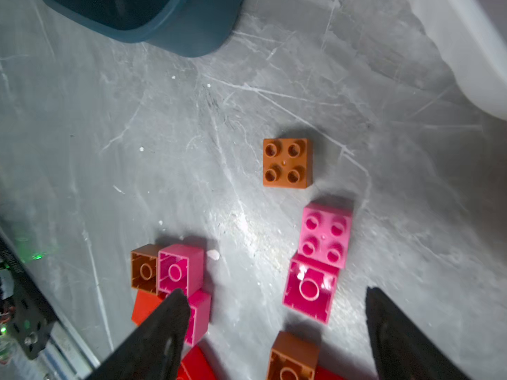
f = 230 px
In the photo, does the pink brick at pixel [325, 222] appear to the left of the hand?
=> nope
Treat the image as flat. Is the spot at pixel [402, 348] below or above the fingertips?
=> The spot at pixel [402, 348] appears below the fingertips in the image.
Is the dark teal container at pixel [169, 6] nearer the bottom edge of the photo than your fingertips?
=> Nope.
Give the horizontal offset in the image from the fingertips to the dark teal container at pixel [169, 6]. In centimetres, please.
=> Just about 6 centimetres to the left.
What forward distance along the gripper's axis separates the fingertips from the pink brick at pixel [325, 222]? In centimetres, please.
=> It's 6 centimetres.
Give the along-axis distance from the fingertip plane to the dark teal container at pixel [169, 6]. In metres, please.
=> Approx. 0.09 metres.
